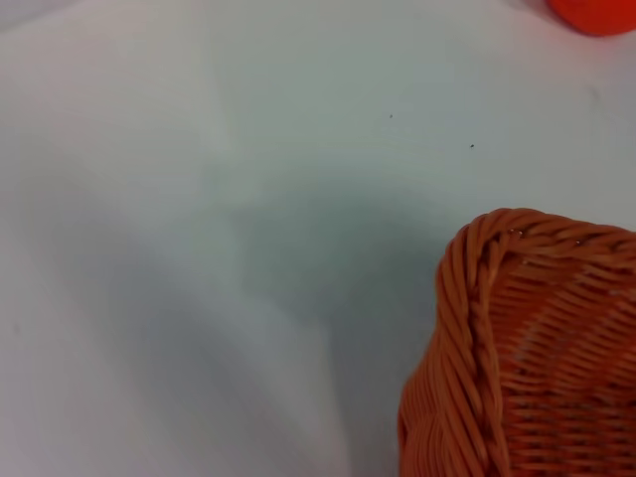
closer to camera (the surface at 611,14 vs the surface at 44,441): surface at 44,441
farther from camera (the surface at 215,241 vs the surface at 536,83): surface at 536,83
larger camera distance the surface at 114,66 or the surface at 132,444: surface at 114,66
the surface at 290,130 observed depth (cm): 30.7
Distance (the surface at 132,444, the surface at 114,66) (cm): 18.4
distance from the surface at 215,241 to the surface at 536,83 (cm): 20.0
